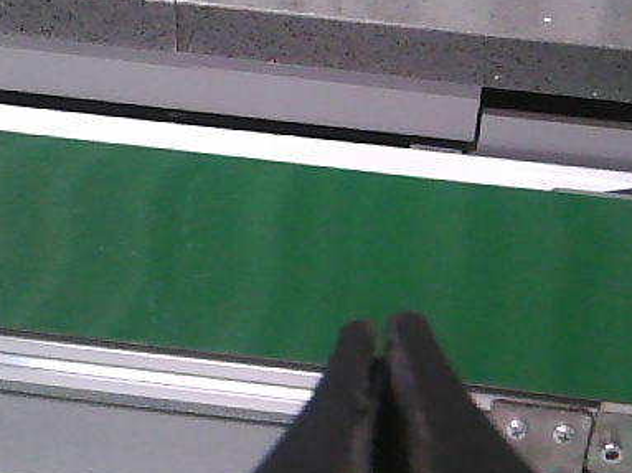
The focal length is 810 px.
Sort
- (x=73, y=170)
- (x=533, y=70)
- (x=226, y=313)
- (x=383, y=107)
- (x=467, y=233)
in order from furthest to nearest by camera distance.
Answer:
(x=383, y=107)
(x=533, y=70)
(x=73, y=170)
(x=467, y=233)
(x=226, y=313)

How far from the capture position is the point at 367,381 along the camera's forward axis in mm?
94

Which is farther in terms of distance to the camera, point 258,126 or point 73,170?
point 258,126

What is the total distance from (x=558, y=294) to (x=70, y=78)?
0.421m

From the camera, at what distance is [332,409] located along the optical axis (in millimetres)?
89

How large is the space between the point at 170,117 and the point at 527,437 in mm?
413

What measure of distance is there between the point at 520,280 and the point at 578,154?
29.1cm

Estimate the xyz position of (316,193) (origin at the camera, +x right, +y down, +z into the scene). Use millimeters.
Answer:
(0, -21, 392)

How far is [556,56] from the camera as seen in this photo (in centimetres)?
53.7

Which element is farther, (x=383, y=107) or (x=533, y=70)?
(x=383, y=107)

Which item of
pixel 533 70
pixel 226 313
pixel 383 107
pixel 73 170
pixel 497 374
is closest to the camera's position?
pixel 497 374

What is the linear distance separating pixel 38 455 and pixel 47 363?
0.204 ft

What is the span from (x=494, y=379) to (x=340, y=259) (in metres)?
0.089

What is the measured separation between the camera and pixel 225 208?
0.377m

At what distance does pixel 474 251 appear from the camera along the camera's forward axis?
1.157 ft

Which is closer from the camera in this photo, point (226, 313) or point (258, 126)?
point (226, 313)

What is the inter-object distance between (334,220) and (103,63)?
0.995 feet

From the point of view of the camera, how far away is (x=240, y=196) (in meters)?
0.386

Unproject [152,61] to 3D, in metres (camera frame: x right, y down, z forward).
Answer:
(-0.118, -0.127, 0.591)

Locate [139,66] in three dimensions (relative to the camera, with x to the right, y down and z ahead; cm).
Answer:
(-12.8, -12.4, 59.6)

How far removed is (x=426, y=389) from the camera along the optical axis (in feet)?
0.301

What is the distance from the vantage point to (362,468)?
79 mm

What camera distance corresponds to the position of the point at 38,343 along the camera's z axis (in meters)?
0.299
